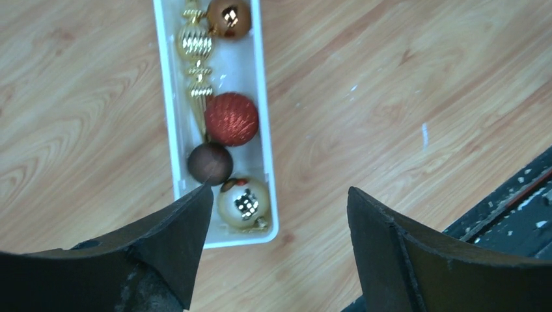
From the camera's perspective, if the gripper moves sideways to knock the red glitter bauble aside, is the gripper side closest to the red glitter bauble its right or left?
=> Left
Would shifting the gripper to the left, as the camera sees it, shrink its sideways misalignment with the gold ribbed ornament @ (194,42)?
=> Yes
